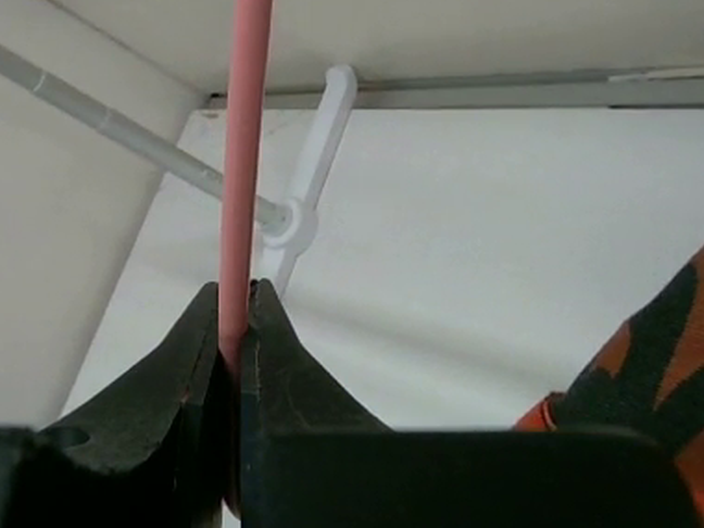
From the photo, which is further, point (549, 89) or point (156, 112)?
point (156, 112)

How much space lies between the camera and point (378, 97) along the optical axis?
30.03 inches

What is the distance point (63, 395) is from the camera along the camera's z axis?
0.969 meters

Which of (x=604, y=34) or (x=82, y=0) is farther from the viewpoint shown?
(x=82, y=0)

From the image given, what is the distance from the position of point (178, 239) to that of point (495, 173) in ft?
1.449

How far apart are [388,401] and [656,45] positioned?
34.1 cm

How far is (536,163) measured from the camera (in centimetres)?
61.4

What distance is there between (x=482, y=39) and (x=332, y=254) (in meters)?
0.245

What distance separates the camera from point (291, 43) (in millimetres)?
757

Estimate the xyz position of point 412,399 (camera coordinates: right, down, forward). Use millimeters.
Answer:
(47, 107, 609)

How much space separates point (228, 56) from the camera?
0.850m

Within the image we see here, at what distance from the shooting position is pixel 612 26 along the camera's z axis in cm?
54.1

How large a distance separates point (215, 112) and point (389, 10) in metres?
0.399

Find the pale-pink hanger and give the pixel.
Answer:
(256, 28)

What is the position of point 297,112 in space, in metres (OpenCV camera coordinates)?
(-0.064, -0.177, 0.844)

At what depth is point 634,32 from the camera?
0.537m

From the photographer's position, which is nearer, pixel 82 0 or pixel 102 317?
pixel 82 0

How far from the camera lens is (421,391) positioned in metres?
0.606
